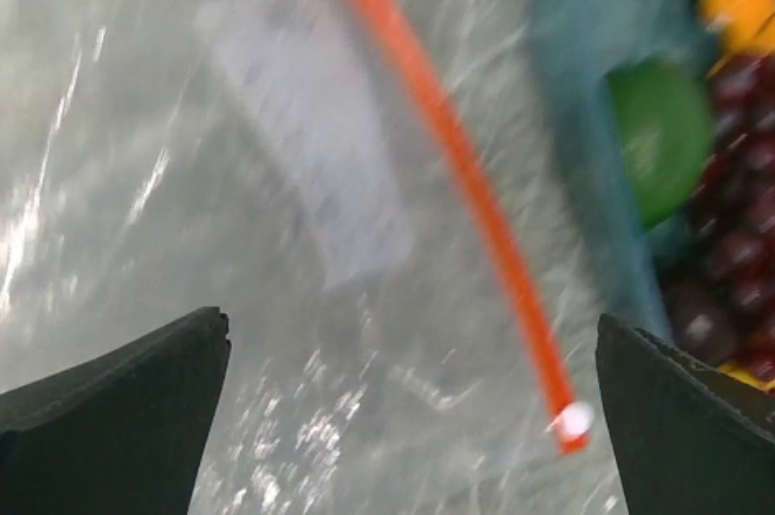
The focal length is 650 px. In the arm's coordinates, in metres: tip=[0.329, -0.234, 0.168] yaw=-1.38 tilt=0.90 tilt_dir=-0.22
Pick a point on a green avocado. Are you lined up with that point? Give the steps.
Green avocado: pixel (662, 110)
Going straight down, the gripper lands at: (268, 264)
Gap right in the image ≈ 0.167 m
Gap up in the image ≈ 0.072 m
Image right, in the arm's axes = (cos(yaw), sin(yaw)) = (cos(-1.38), sin(-1.38)) = (0.190, -0.982)
Image up, in the arm's axes = (-sin(yaw), cos(yaw)) = (0.982, 0.190)
Move = gap right * image right + gap up * image up = 0.167 * (0.190, -0.982) + 0.072 * (0.982, 0.190) = (0.102, -0.150) m
Target = tip + move = (0.329, -0.234) + (0.102, -0.150) = (0.431, -0.384) m
Length of the move = sqrt(0.102^2 + (-0.150)^2) = 0.181 m
Lined up (within 0.02 m)? 0.181 >= 0.02, so no
